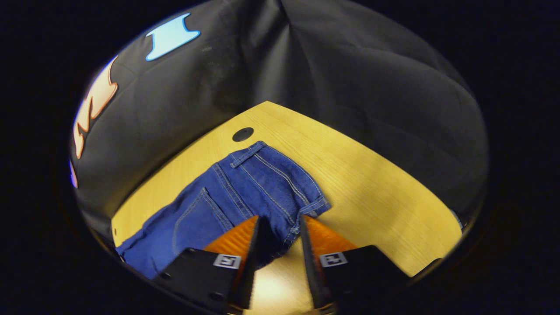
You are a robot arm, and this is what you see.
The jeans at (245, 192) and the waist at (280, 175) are 5.7 centimeters apart.
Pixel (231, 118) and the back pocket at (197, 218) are 35.1 centimeters apart.
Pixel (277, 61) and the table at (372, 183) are 50.6 centimeters apart.
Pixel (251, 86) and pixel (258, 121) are 17.1 centimeters apart.
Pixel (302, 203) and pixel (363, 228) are 8.8 centimeters apart.
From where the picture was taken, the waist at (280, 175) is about 19.7 centimeters away.
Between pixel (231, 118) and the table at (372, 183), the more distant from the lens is pixel (231, 118).
